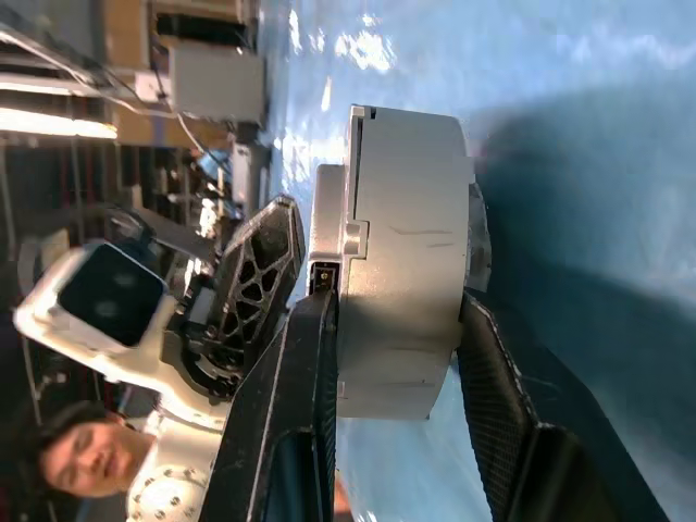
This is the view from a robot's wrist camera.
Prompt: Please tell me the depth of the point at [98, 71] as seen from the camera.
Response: ~883mm.

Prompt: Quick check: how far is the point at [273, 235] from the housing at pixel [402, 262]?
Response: ~68mm.

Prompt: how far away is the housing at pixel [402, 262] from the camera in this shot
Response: ~87mm.

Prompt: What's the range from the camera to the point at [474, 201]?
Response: ~101mm.

